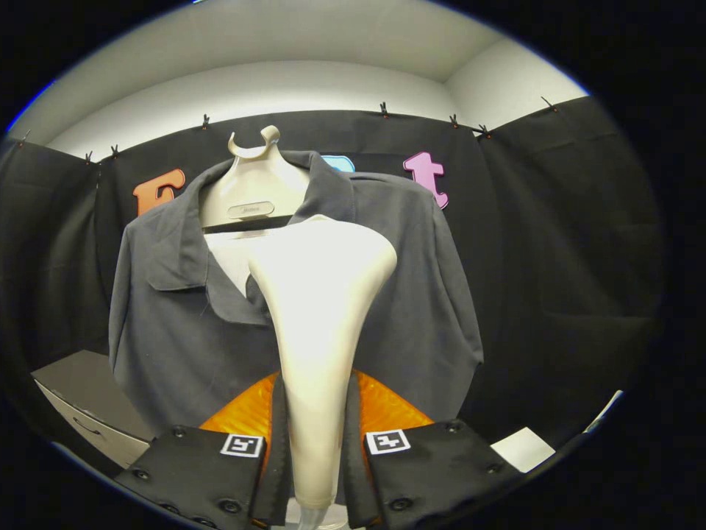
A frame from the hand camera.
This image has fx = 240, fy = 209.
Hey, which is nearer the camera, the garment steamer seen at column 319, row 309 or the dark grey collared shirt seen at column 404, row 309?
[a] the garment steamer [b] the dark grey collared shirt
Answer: a
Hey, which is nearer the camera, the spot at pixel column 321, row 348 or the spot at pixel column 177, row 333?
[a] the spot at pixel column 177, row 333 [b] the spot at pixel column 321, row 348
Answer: b
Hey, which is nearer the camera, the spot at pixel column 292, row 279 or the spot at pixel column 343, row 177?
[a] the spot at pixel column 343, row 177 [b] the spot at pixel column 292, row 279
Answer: b
